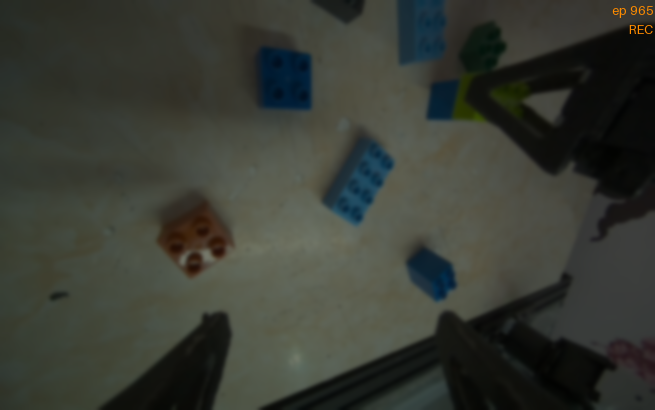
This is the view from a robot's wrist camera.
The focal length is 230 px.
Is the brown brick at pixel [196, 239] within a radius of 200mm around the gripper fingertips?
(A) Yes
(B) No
(A) Yes
